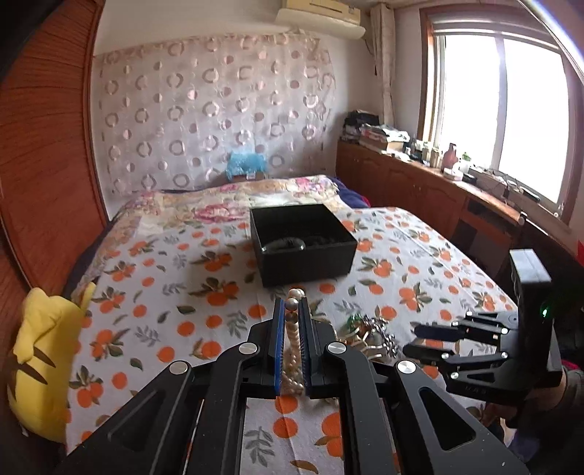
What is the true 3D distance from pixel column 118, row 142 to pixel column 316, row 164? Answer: 1.99 m
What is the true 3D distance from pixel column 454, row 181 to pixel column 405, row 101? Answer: 1.10 m
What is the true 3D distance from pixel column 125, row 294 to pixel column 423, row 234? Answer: 0.57 m
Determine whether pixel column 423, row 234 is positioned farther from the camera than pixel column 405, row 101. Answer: No
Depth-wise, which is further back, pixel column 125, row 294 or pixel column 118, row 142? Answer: Pixel column 118, row 142
